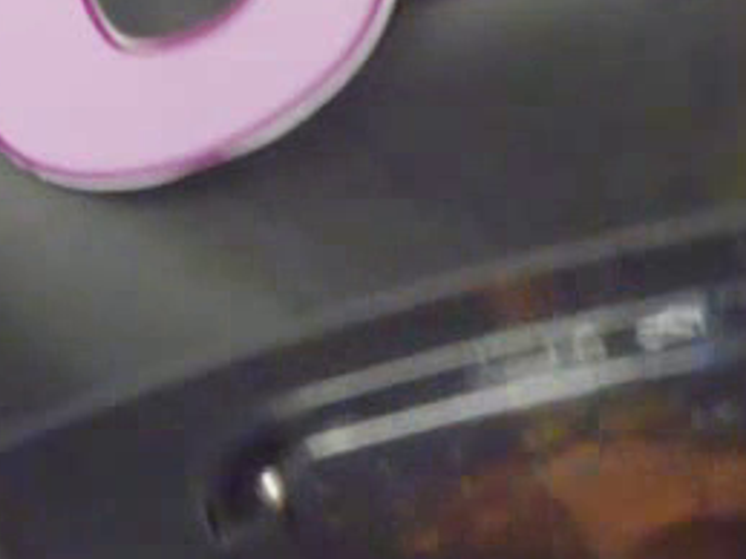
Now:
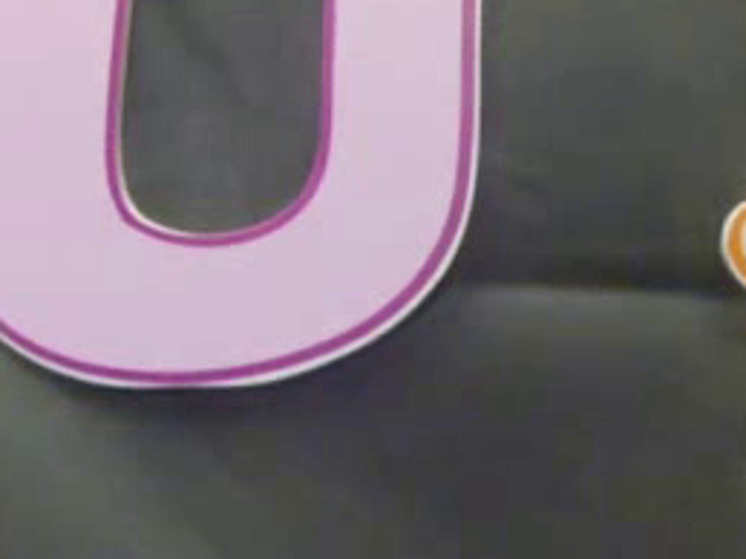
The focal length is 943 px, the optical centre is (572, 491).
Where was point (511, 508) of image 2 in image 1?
[522, 185]
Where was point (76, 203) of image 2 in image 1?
[74, 52]
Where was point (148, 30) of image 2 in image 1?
out of view
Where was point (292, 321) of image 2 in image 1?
[280, 78]
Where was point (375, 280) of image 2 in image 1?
[338, 25]
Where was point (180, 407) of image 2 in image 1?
[213, 181]
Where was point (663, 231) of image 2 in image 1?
out of view
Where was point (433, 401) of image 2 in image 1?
[423, 110]
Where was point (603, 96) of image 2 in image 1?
out of view
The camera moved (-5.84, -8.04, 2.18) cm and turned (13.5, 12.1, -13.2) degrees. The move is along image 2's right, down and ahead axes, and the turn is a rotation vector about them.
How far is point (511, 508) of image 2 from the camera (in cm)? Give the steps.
Match in image 1: (522, 185)
Lens distortion: too large to triangulate
Depth ≈ 39.9 cm
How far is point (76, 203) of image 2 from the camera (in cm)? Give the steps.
Match in image 1: (74, 52)
Lens distortion: too large to triangulate
Depth ≈ 36.8 cm
